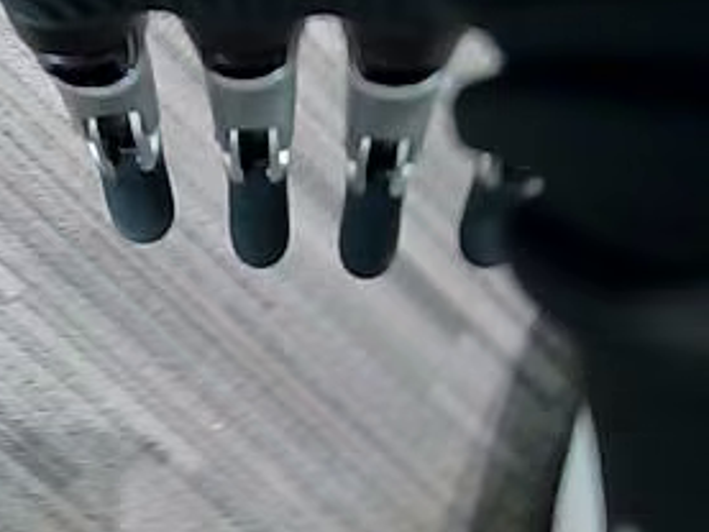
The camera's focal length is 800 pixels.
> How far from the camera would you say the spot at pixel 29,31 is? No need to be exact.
12 cm
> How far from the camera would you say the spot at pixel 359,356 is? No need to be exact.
67 cm
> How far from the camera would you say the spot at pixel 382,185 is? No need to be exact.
17 cm
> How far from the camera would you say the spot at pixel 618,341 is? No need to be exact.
6 cm
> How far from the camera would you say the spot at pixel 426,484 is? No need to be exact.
67 cm
